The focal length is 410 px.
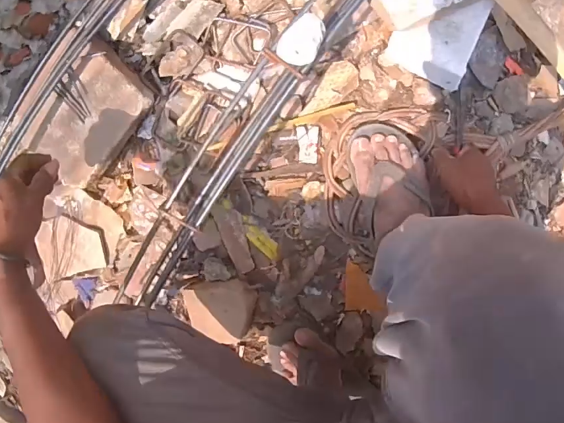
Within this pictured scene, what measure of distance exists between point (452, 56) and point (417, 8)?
0.275 ft

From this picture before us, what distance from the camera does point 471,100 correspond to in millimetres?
563

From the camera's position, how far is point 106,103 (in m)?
0.51

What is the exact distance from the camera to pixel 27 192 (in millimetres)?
368

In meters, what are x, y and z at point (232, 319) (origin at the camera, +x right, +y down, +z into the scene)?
(-0.082, 0.172, 0.630)

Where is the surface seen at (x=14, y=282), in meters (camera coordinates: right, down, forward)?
(-0.252, 0.063, 0.313)

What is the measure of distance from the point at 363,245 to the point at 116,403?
0.43m

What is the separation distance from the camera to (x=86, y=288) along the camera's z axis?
65.3 cm

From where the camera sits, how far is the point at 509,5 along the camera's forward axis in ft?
1.28

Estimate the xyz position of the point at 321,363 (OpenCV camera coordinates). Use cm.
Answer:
(6.1, 25.2, 63.7)

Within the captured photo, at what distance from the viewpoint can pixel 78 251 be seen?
62.1 cm

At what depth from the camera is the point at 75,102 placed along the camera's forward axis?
1.662 ft

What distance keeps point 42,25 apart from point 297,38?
0.39 metres

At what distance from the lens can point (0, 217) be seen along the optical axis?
1.071ft

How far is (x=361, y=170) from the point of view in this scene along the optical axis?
544 millimetres
